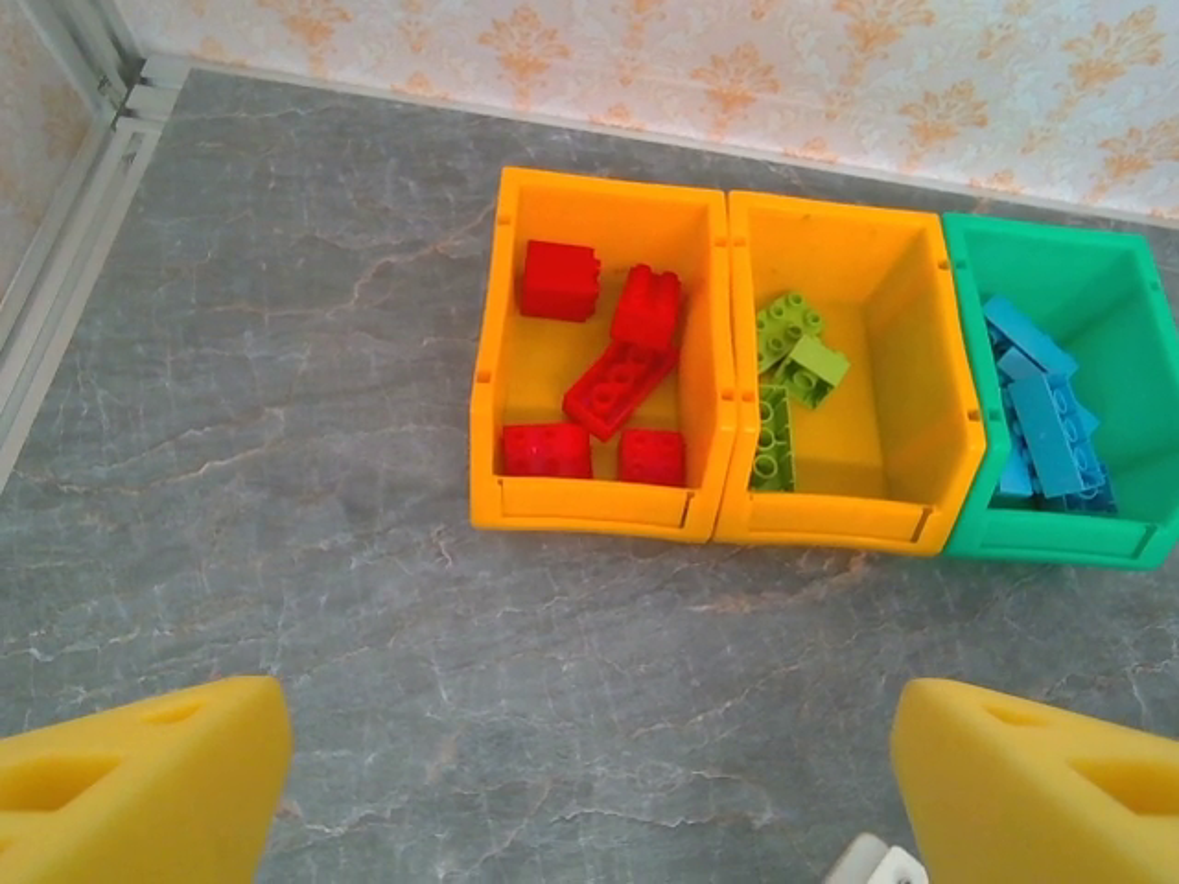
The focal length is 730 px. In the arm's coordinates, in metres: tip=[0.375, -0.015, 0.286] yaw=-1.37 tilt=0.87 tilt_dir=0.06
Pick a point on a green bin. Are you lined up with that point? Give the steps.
Green bin: pixel (1050, 538)
Spot straight below the gripper: (511, 745)
Offset right in the picture ≈ 0.272 m
Offset up in the picture ≈ 0.094 m
Picture right, in the arm's axes = (cos(yaw), sin(yaw)) = (cos(-1.37), sin(-1.37)) = (0.199, -0.980)
Picture up, in the arm's axes = (-sin(yaw), cos(yaw)) = (0.980, 0.199)
Move = offset right × picture right + offset up × picture up = 0.272 × (0.199, -0.980) + 0.094 × (0.980, 0.199) = (0.146, -0.248) m
Goal = tip + move = (0.375, -0.015) + (0.146, -0.248) = (0.521, -0.263) m
Length of the move = √(0.146² + (-0.248)²) = 0.288 m
Lined up (within 0.02 m)? 0.288 ≥ 0.02, so no
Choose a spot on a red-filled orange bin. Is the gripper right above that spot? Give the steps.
Red-filled orange bin: pixel (590, 507)
Spot straight below the gripper: (511, 745)
Offset right in the picture ≈ 0.034 m
Offset up in the picture ≈ 0.106 m
Picture right, in the arm's axes = (cos(yaw), sin(yaw)) = (cos(-1.37), sin(-1.37)) = (0.199, -0.980)
Picture up, in the arm's axes = (-sin(yaw), cos(yaw)) = (0.980, 0.199)
Move = offset right × picture right + offset up × picture up = 0.034 × (0.199, -0.980) + 0.106 × (0.980, 0.199) = (0.111, -0.012) m
Goal = tip + move = (0.375, -0.015) + (0.111, -0.012) = (0.486, -0.027) m
Length of the move = √(0.111² + (-0.012)²) = 0.112 m
Lined up (within 0.02 m)? 0.112 ≥ 0.02, so no
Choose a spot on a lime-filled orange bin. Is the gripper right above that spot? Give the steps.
Lime-filled orange bin: pixel (820, 520)
Spot straight below the gripper: (511, 745)
Offset right in the picture ≈ 0.149 m
Offset up in the picture ≈ 0.101 m
Picture right, in the arm's axes = (cos(yaw), sin(yaw)) = (cos(-1.37), sin(-1.37)) = (0.199, -0.980)
Picture up, in the arm's axes = (-sin(yaw), cos(yaw)) = (0.980, 0.199)
Move = offset right × picture right + offset up × picture up = 0.149 × (0.199, -0.980) + 0.101 × (0.980, 0.199) = (0.129, -0.126) m
Goal = tip + move = (0.375, -0.015) + (0.129, -0.126) = (0.504, -0.141) m
Length of the move = √(0.129² + (-0.126)²) = 0.180 m
Lined up (within 0.02 m)? 0.180 ≥ 0.02, so no
